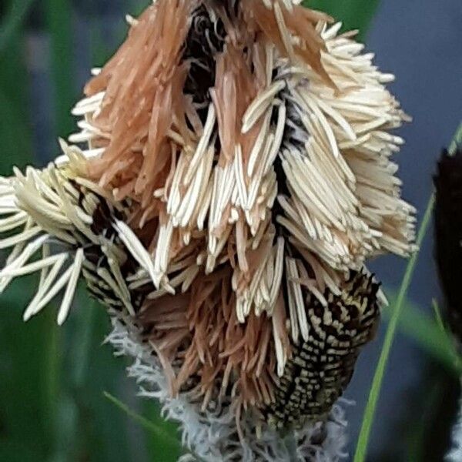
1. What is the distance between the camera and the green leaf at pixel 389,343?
Roughly 13.5 centimetres from the viewpoint.
